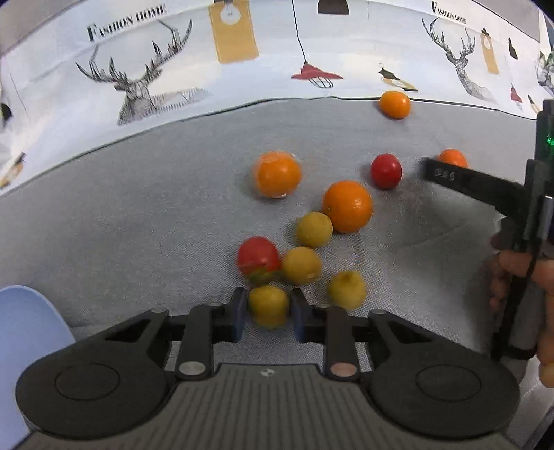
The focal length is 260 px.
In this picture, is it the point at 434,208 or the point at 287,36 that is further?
the point at 287,36

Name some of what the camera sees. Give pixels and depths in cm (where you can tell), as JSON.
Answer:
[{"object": "wrapped orange", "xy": [277, 173], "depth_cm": 18.6}, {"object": "small yellow fruit", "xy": [268, 305], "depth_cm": 13.2}, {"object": "light blue plate", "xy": [24, 332]}, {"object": "red tomato", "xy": [258, 260], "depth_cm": 15.9}]

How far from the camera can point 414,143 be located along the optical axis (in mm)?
244

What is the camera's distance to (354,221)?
177 mm

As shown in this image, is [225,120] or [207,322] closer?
[207,322]

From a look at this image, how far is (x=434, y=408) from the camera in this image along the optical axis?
0.04m

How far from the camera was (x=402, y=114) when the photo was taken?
255mm

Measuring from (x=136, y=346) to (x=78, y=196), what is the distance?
0.22 meters

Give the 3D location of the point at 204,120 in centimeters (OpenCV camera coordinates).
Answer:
(-7.1, -12.1, 25.6)

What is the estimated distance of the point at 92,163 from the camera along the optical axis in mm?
228

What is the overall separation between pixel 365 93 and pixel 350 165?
5.91 inches

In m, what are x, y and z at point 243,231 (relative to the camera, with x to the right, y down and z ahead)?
(-0.020, 0.000, 0.192)

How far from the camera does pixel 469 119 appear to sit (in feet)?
0.94

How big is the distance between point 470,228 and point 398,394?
220 millimetres

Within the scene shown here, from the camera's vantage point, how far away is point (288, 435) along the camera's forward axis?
39mm

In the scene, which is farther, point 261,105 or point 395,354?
point 261,105

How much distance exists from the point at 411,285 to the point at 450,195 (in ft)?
0.38

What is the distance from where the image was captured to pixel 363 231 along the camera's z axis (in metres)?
0.19
